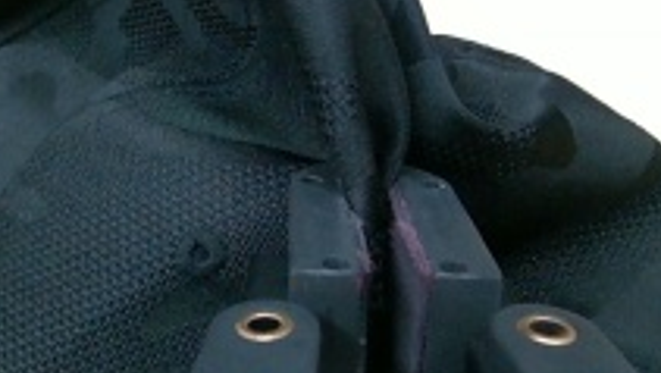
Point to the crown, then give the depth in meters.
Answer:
(161, 105), 0.121 meters

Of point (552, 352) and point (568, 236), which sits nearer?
point (552, 352)

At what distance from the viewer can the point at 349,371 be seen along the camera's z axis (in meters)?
0.08

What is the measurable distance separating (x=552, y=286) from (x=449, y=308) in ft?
0.14

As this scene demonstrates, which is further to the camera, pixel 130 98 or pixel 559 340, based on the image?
pixel 130 98

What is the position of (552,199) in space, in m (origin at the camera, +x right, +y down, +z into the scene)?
(0.037, 0.002, 0.114)

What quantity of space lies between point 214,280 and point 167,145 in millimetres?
27

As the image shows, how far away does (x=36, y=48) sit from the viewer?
0.494 feet

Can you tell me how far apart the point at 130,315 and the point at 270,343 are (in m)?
0.03

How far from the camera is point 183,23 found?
12.3 cm

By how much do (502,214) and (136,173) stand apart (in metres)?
0.06

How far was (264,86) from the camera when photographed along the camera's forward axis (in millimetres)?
111

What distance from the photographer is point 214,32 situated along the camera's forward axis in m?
0.12

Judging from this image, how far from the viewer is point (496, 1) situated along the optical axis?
24.9 centimetres

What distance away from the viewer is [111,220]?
102 mm

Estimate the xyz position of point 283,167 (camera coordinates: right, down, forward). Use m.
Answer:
(-0.007, -0.003, 0.106)

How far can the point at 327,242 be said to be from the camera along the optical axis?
8.5 centimetres

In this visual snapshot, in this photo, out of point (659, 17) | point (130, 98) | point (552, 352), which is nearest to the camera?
point (552, 352)
